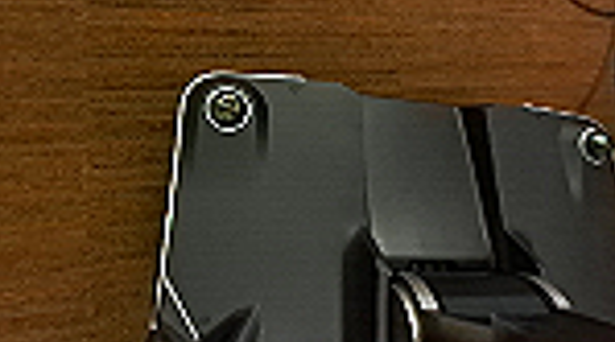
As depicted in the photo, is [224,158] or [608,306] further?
[608,306]

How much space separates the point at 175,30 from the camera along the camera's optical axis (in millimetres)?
535

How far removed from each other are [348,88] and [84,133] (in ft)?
1.204

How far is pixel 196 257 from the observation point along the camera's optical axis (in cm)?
41.0

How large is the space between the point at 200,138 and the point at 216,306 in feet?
0.624

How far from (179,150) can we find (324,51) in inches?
10.67

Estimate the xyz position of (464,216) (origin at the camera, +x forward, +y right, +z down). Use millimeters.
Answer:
(509, 214, 62)

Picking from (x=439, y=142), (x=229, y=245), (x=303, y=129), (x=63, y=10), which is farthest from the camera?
(x=63, y=10)

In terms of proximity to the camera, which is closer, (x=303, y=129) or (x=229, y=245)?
(x=229, y=245)

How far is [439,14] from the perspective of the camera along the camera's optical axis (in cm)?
70.2

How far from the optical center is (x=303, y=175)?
45.3cm

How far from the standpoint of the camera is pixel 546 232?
0.524 metres

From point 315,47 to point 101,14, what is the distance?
13.59 inches

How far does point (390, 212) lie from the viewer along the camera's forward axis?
482 mm

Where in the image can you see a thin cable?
(600, 14)

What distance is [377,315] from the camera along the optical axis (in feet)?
1.305

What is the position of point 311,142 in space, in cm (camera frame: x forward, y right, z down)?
(46.6, 0.5, -3.6)

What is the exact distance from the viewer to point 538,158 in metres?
0.544
